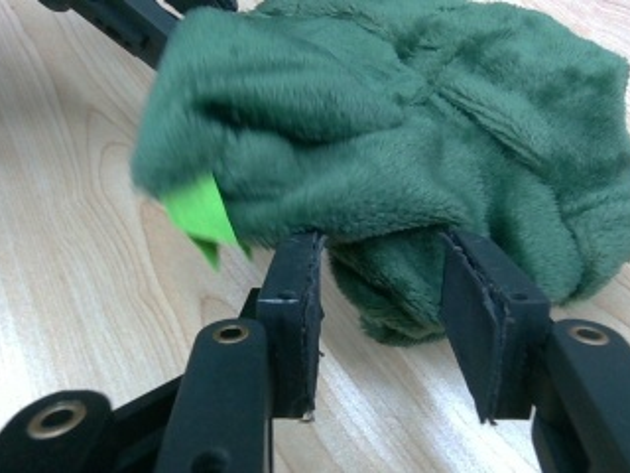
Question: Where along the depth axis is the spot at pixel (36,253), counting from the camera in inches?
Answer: Around 7.2 inches.

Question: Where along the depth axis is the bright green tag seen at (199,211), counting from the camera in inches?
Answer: Around 4.8 inches.

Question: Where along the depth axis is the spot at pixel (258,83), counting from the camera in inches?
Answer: Around 4.6 inches.

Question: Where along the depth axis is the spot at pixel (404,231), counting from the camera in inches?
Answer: Around 4.5 inches.

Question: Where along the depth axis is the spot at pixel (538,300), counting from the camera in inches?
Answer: Around 2.7 inches.

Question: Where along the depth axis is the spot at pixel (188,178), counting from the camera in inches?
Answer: Around 4.8 inches.

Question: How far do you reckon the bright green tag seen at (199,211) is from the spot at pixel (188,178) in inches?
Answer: Around 0.4 inches.

